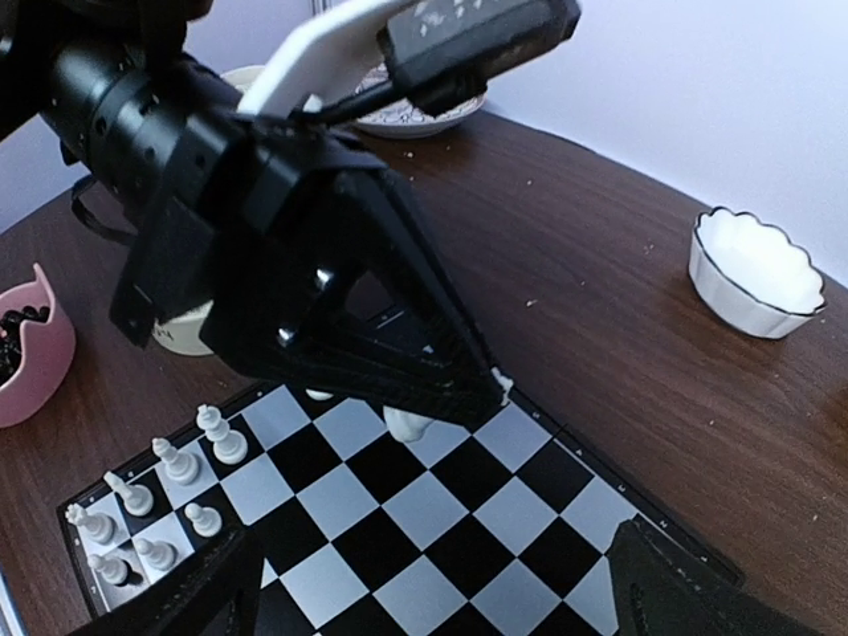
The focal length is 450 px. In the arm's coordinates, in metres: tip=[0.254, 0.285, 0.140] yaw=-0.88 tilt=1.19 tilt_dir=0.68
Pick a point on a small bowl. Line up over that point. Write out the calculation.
Small bowl: at (751, 274)
Going straight down, the gripper lands at: (436, 612)
Gap right in the picture ≈ 0.304 m
Gap up in the picture ≈ 0.245 m
Picture right, in the arm's axes = (cos(yaw), sin(yaw)) = (cos(-0.88), sin(-0.88)) = (0.637, -0.771)
Picture up, in the arm's axes = (-sin(yaw), cos(yaw)) = (0.771, 0.637)
Move = gap right · picture right + gap up · picture up = 0.304 · (0.637, -0.771) + 0.245 · (0.771, 0.637) = (0.383, -0.078) m
Goal = tip + move = (0.254, 0.285) + (0.383, -0.078) = (0.637, 0.207) m
Distance to move = √(0.383² + (-0.078)²) = 0.391 m
Lined up before moving (within 0.02 m)? 0.391 ≥ 0.02, so no
